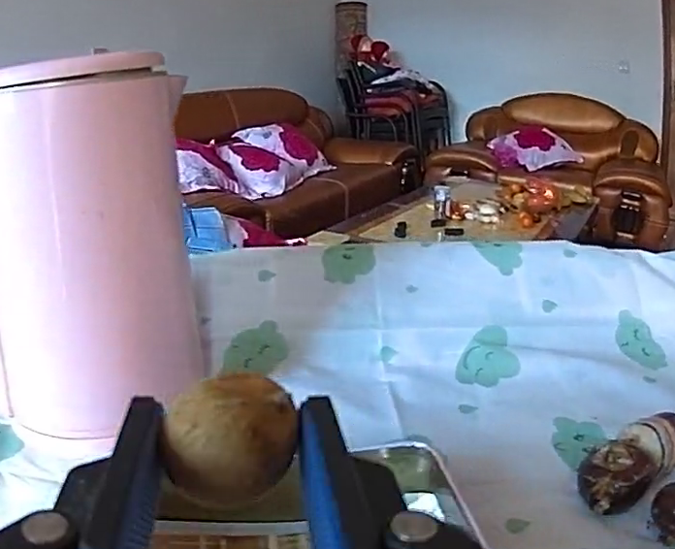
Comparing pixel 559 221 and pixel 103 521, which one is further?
pixel 559 221

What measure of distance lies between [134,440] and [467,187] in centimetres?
255.9

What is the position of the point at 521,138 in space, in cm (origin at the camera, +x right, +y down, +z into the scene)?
(116.6, -82.9, 351.6)

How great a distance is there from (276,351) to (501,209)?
1.834 meters

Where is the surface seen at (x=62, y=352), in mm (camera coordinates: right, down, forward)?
(-152, 45, 303)

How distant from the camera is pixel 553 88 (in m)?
4.022

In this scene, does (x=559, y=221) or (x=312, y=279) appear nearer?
(x=312, y=279)

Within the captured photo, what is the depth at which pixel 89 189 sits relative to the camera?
0.286 metres

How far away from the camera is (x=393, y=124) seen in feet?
13.419

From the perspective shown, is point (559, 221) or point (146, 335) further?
point (559, 221)

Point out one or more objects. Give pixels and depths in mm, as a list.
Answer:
- tin (427, 461): 265 mm
- brown fruit (230, 436): 103 mm

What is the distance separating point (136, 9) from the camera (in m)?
2.791

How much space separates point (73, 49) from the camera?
8.188 ft

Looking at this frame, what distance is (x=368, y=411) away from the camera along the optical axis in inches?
14.67

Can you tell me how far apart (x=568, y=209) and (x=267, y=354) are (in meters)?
2.132

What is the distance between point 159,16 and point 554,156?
2.422 metres

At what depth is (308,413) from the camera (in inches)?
4.38

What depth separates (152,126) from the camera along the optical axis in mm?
306
